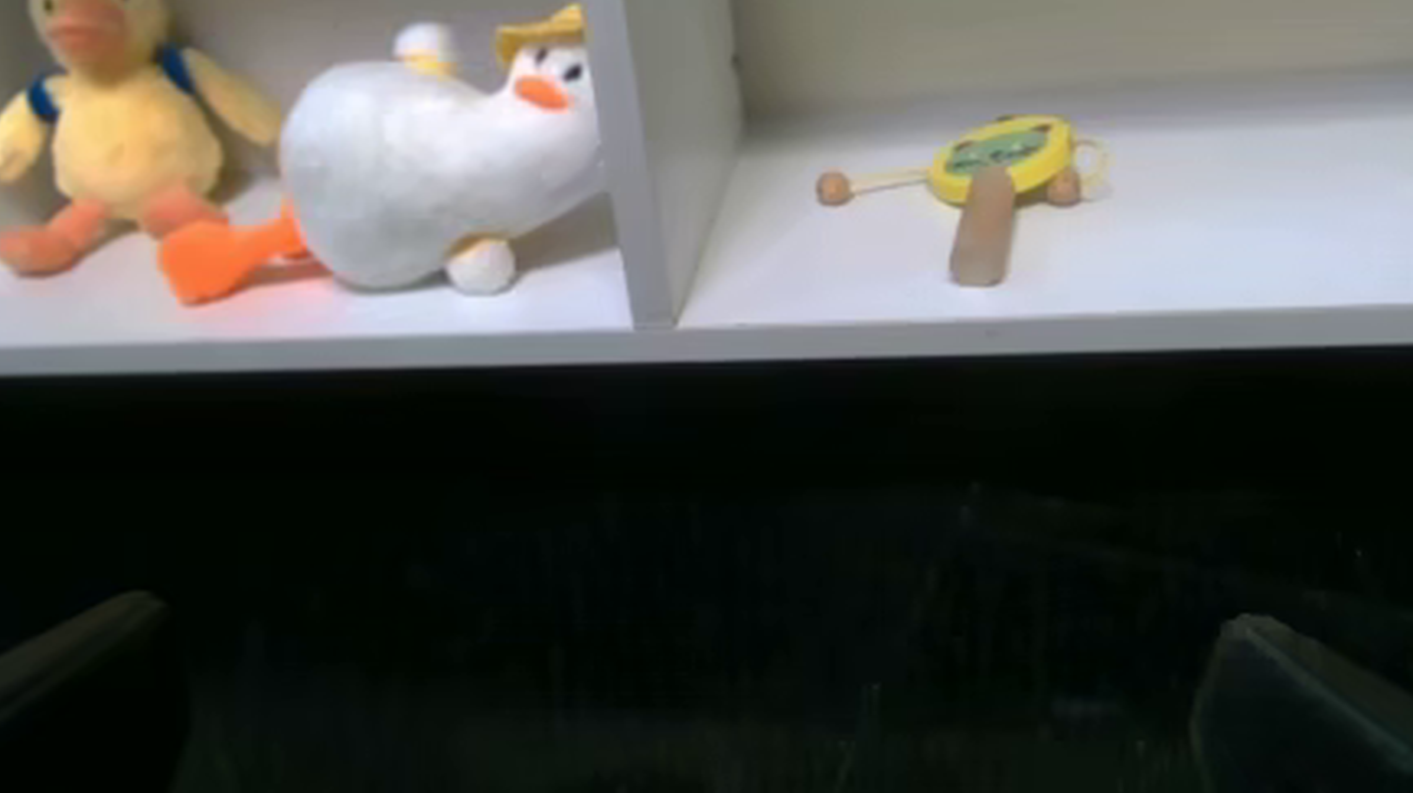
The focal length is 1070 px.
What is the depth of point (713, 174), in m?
0.384
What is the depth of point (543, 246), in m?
0.375
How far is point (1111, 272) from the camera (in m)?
0.313
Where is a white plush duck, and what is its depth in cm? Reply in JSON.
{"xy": [432, 168], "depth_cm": 33.8}
